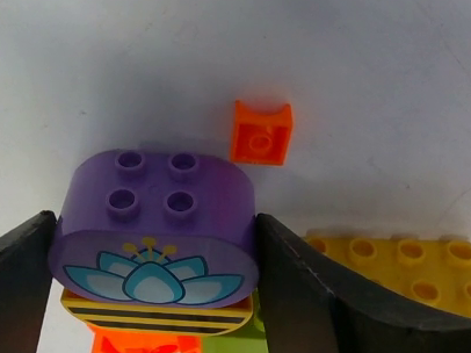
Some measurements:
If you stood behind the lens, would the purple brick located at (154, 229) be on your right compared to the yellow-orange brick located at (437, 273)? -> no
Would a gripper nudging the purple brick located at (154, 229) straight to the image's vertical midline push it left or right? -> right
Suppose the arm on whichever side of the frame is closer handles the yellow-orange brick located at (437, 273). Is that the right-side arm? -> yes
